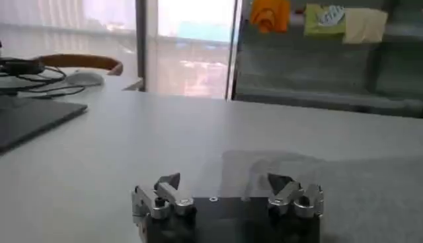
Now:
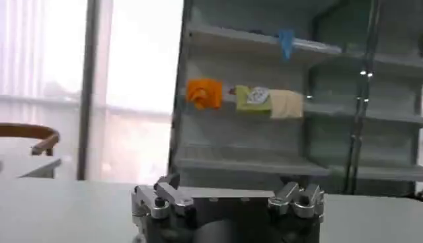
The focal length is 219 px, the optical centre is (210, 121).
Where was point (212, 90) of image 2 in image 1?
[278, 11]
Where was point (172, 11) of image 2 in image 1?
out of view
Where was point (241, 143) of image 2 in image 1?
[299, 74]
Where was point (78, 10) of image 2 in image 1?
out of view
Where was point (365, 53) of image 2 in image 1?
out of view
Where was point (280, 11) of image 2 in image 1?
out of view
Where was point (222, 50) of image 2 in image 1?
out of view
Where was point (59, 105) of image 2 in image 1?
[117, 37]
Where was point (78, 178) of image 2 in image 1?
[140, 106]
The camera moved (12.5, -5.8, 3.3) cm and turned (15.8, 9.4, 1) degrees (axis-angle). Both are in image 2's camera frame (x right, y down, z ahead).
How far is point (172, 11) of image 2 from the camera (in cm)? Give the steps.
Same point in image 1: out of view, so can't triangulate
Depth by eye: about 162.2 cm
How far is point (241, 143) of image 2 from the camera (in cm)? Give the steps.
Same point in image 1: (299, 74)
Lens distortion: small
With the camera's turn undone = (299, 74) rotated by (-15.8, -9.4, -1) degrees = (258, 135)
Parallax in x = 258 - 241 = 17 px
Pixels from centre = 258 - 210 = 48 px
Depth = (focal length * move right - pixels from centre * move ahead) / parallax = (219 * 12.5 - 48 * 3.3) / 17 = (2737.5 - 158.4) / 17 = 2579.1 / 17 = 151.7 cm
